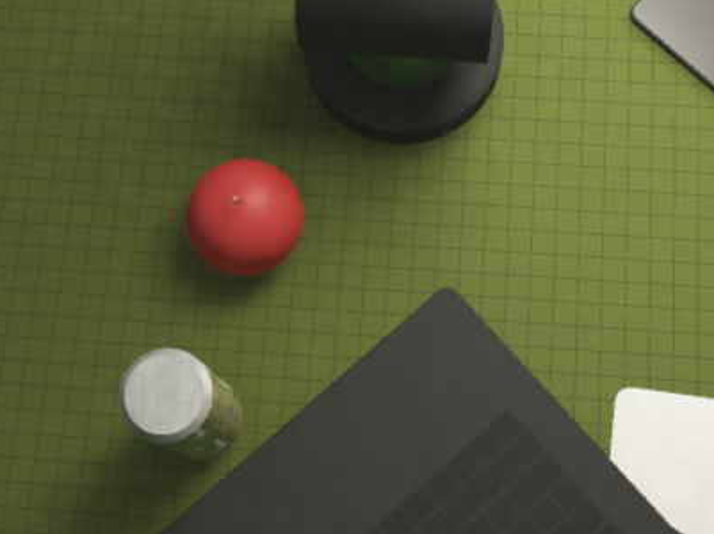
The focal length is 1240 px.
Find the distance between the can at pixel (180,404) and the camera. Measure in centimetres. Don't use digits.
Seventy centimetres

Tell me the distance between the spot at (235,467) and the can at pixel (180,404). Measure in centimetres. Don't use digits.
Thirteen centimetres

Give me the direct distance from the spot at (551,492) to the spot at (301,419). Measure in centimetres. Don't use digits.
Seventeen centimetres

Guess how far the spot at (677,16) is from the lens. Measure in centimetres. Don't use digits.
Eighty-seven centimetres

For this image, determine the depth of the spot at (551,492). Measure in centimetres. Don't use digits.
Seventy-nine centimetres

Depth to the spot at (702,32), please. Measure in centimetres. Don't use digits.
Eighty-six centimetres

